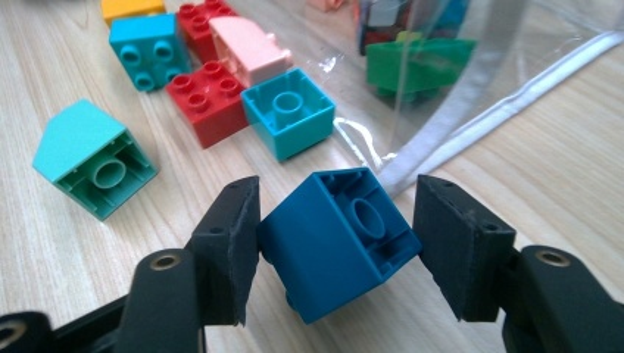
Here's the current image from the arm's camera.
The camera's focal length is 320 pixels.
Would sliding the teal plastic brick seen at column 91, row 161 rightward in the image start closing the horizontal gap to the blue block seen at column 339, row 240?
Yes
A robot must reject the incorrect claim about distance to the camera. Which does it reject: the blue block seen at column 339, row 240 is nearer or the teal plastic brick seen at column 91, row 161 is nearer?
The teal plastic brick is nearer
Shifting my gaze from the blue block seen at column 339, row 240 to the teal plastic brick seen at column 91, row 161 in this shot, do my eyes move right or left?
Left
When rendering a z-buffer whose values increase with distance from the camera, which has the smaller value, the blue block seen at column 339, row 240 or the teal plastic brick seen at column 91, row 161?
The blue block
